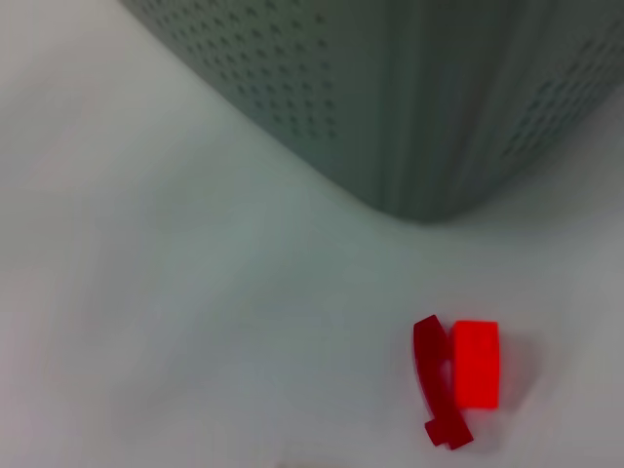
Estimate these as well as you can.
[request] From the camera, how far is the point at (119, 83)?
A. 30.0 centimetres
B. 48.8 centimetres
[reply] A. 30.0 centimetres
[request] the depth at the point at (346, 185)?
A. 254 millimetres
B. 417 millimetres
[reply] A. 254 millimetres
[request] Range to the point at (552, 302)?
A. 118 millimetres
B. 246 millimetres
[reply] B. 246 millimetres
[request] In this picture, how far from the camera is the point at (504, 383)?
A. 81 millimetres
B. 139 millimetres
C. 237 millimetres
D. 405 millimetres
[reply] C. 237 millimetres
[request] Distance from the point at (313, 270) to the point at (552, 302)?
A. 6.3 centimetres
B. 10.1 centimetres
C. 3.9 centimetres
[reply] B. 10.1 centimetres
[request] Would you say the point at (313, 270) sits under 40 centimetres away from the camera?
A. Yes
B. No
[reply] A. Yes
